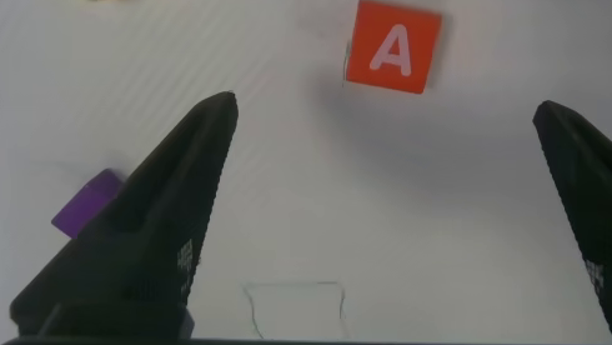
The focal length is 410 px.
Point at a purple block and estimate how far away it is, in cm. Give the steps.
Position in the image: (98, 193)
Endpoints: (61, 230), (116, 174)
Apparent size = sqrt((116 - 61)**2 + (230 - 174)**2) = 78 px
Real size ~ 3.3 cm
Depth = focal length * real size / apparent size = 410 * 3.3 / 78 = 17.3 cm
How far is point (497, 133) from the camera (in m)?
0.174
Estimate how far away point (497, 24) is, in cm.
15.8
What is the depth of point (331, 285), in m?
0.206
